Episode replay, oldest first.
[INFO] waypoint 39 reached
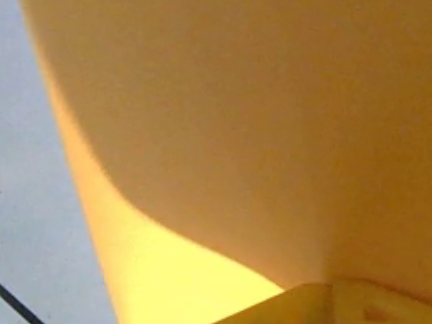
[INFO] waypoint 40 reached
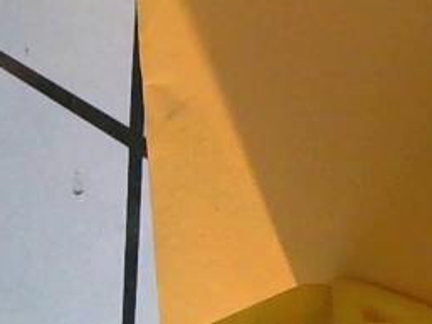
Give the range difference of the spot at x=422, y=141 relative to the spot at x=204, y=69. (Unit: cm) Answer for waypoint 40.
-2.5 centimetres
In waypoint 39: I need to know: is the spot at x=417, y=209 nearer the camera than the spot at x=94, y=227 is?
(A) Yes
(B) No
(A) Yes
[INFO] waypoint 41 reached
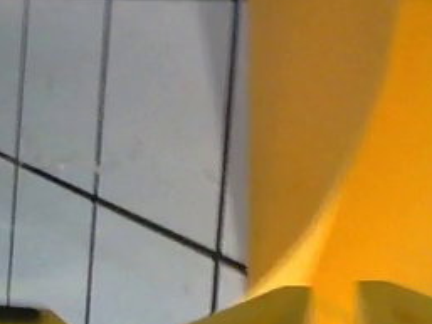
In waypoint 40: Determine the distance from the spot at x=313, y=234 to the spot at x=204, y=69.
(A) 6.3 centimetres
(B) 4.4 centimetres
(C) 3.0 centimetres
(C) 3.0 centimetres
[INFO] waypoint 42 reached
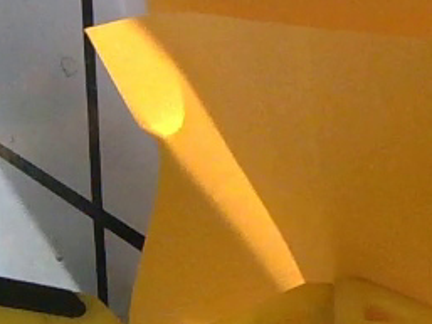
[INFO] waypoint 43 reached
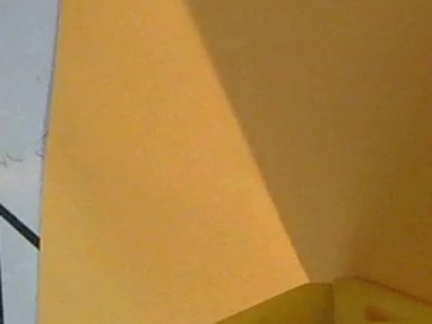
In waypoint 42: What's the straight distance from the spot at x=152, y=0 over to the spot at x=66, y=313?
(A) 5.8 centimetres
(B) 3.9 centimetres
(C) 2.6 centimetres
(A) 5.8 centimetres
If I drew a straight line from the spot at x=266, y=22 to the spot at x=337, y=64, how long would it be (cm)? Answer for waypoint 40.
1.3 centimetres
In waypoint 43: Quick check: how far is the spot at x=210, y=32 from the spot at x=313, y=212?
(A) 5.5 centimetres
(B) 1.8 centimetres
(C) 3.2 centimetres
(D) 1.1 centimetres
(C) 3.2 centimetres
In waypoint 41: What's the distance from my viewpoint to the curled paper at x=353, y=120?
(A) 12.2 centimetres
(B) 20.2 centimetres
(B) 20.2 centimetres
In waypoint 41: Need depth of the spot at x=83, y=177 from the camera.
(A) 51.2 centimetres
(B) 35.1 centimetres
(B) 35.1 centimetres
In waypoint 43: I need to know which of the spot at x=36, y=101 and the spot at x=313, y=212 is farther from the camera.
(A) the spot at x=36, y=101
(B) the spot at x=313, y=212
(A) the spot at x=36, y=101
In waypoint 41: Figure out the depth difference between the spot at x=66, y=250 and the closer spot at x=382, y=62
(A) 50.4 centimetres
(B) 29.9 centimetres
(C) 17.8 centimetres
(C) 17.8 centimetres
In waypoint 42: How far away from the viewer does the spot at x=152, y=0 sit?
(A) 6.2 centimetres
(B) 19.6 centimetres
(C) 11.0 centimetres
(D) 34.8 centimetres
(C) 11.0 centimetres
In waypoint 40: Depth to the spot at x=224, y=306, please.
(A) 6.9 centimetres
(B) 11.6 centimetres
(B) 11.6 centimetres
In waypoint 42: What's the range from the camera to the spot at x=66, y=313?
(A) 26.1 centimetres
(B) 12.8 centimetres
(B) 12.8 centimetres
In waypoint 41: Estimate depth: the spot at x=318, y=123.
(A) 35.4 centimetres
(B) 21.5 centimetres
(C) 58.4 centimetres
(B) 21.5 centimetres
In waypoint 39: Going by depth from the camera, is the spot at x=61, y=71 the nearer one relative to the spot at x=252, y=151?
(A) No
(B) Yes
(A) No
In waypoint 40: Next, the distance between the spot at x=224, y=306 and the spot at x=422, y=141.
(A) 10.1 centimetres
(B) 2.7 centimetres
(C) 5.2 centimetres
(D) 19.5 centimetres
(C) 5.2 centimetres
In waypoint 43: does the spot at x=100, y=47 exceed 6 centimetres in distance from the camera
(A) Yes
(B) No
(A) Yes
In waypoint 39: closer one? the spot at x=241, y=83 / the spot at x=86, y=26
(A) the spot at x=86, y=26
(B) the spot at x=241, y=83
(B) the spot at x=241, y=83
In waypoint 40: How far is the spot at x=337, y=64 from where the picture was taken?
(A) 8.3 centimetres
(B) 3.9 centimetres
(A) 8.3 centimetres
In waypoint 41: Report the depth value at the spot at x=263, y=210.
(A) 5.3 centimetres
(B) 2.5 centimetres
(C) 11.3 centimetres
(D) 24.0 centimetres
(D) 24.0 centimetres
